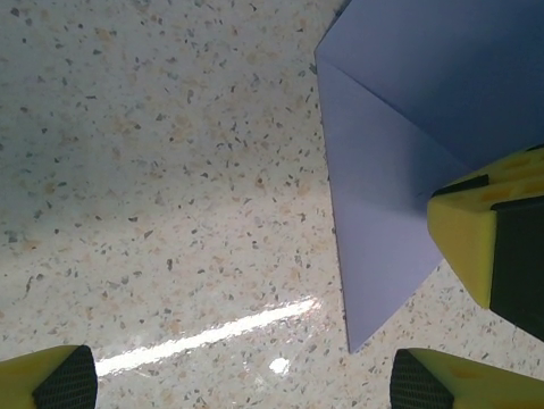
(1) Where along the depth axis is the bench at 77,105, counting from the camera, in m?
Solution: Roughly 0.142 metres
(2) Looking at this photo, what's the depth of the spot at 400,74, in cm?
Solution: Roughly 19.6 centimetres
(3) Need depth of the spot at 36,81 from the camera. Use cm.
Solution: Roughly 13.6 centimetres
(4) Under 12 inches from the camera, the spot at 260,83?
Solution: Yep
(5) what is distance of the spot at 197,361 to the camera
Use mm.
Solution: Roughly 172 millimetres
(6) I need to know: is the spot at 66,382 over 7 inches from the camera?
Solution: Nope
